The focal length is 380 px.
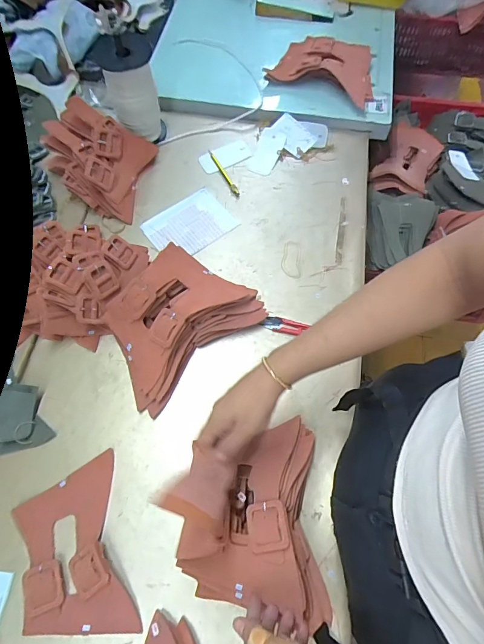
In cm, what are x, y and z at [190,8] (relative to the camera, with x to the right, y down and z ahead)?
(-12.5, -76.1, 92.6)

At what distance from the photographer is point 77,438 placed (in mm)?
562

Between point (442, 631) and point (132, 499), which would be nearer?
point (442, 631)

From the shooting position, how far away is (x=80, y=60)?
83.6cm

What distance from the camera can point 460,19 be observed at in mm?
1209

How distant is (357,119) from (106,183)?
513mm

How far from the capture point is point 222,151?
774 millimetres

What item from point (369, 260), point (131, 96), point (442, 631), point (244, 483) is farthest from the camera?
point (369, 260)

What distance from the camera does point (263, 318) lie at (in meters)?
0.62

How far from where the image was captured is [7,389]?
568mm

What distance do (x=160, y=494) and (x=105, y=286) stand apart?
35.1cm

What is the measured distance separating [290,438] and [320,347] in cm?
18.6

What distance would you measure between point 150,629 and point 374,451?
35.5 centimetres

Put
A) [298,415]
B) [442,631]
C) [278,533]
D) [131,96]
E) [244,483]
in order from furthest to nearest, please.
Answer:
[131,96] → [298,415] → [244,483] → [278,533] → [442,631]

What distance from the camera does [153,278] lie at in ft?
1.92

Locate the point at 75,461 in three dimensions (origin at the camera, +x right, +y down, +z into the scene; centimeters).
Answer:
(-23.8, 20.0, 54.9)

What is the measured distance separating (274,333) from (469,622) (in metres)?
0.42

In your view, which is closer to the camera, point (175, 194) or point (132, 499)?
point (132, 499)

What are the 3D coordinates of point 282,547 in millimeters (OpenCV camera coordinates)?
(47, 258, 437)

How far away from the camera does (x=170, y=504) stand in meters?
0.36

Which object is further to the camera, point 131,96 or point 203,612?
point 131,96

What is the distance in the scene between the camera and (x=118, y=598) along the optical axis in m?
0.48

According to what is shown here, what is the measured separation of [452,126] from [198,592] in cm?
119.7
